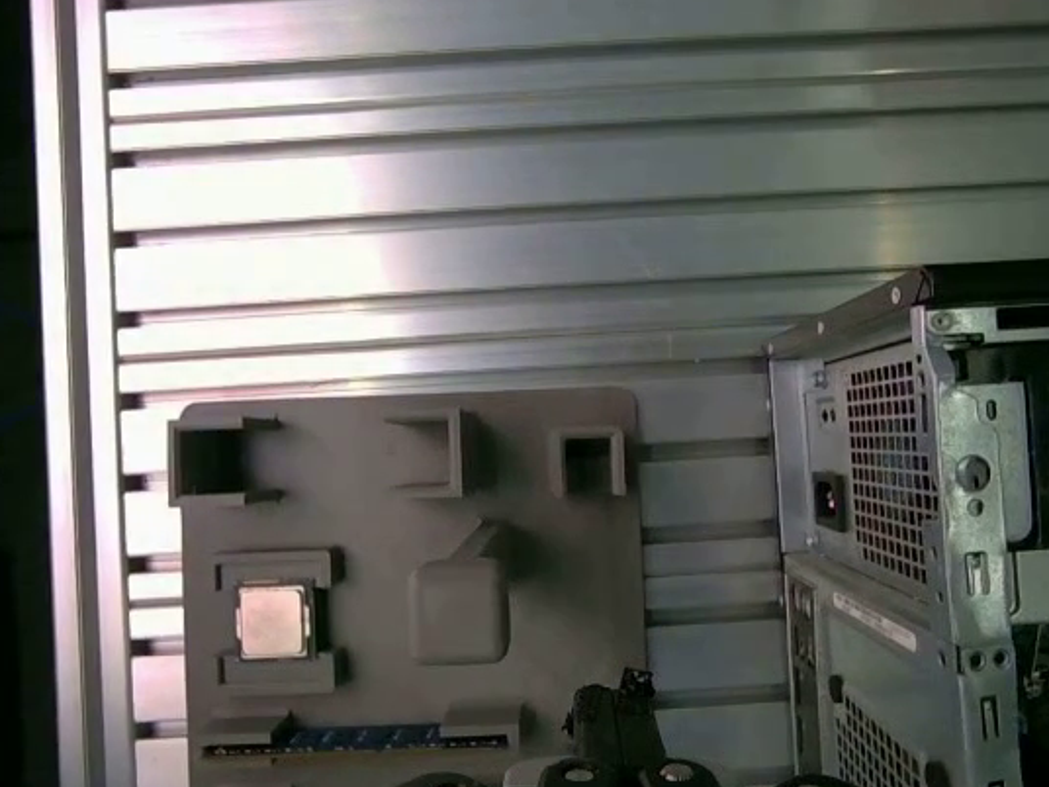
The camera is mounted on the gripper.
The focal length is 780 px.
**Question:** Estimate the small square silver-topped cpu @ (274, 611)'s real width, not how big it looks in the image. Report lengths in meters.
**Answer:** 0.03 meters

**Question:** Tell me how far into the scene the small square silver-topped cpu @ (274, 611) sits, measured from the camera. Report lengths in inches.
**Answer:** 14 inches

